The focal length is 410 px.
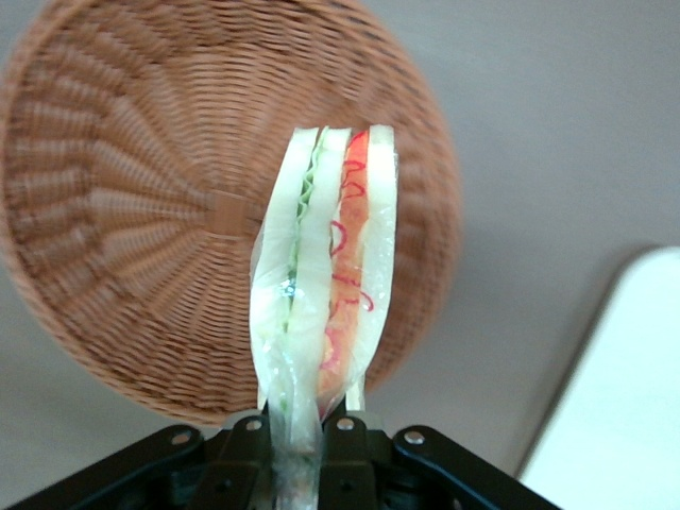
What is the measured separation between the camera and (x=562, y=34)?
256 millimetres

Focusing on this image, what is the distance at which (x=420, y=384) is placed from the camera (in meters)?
0.330

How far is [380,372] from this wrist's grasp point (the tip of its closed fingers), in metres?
0.111

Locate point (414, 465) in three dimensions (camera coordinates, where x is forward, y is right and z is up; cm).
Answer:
(10.1, 1.8, -5.1)

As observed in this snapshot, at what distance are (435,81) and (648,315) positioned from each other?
0.229 meters

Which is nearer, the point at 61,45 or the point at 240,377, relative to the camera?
the point at 61,45

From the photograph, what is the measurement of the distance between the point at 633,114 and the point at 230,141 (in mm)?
265

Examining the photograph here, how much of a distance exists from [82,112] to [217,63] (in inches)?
3.74

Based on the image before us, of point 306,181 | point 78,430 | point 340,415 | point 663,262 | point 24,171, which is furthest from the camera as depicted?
point 78,430

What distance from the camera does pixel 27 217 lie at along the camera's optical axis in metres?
0.268

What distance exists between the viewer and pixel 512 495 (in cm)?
8.8

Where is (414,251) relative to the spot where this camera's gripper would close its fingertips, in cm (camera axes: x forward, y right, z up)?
(9.5, 5.7, 5.8)

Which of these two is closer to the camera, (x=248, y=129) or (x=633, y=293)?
(x=248, y=129)

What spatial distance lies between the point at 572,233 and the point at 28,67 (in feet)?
1.170

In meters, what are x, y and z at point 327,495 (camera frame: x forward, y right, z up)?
(0.083, -0.003, -0.048)

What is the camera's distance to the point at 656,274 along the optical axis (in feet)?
0.957

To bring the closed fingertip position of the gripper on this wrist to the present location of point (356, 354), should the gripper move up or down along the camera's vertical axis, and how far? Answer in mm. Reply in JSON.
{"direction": "up", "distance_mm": 22}

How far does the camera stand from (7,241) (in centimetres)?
26.2

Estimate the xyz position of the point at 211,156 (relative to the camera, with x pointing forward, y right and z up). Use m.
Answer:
(0.280, -0.089, 0.071)

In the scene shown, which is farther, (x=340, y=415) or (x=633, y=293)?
(x=633, y=293)

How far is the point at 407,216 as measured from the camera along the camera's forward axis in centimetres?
26.4

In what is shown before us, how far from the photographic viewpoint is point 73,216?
29.0cm

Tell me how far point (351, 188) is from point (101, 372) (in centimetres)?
24.2

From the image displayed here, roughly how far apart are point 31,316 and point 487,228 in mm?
370

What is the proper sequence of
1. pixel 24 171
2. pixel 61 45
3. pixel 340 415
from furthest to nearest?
pixel 24 171, pixel 61 45, pixel 340 415

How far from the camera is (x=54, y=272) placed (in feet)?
0.928

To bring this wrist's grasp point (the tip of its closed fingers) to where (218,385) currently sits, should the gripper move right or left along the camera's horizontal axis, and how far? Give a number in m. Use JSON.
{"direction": "left", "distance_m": 0.080}
